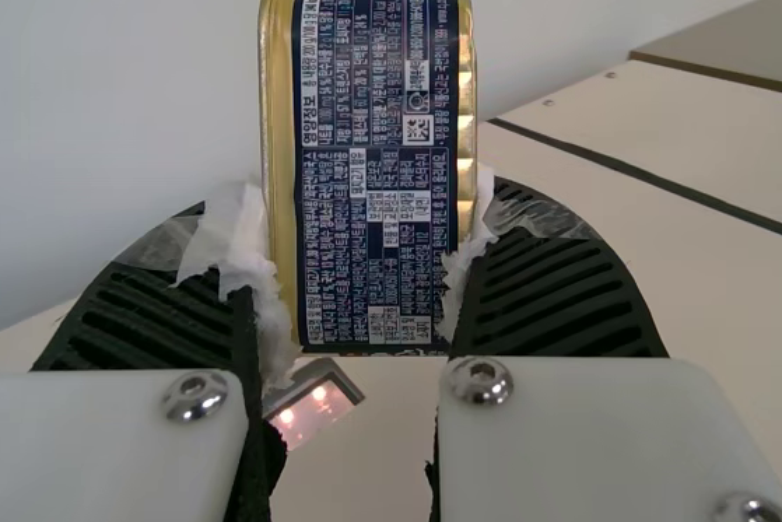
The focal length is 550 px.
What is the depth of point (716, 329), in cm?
38.9
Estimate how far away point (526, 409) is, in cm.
6.5
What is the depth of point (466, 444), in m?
0.062
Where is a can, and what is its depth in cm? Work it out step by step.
Position in the image: (371, 73)
Endpoints: (262, 168), (476, 168)
Apparent span = 476 - 262 = 214 px
Physical span ≈ 4.5 cm
Depth = focal length · physical span / apparent span = 550 · 4.5 / 214 = 11.6 cm
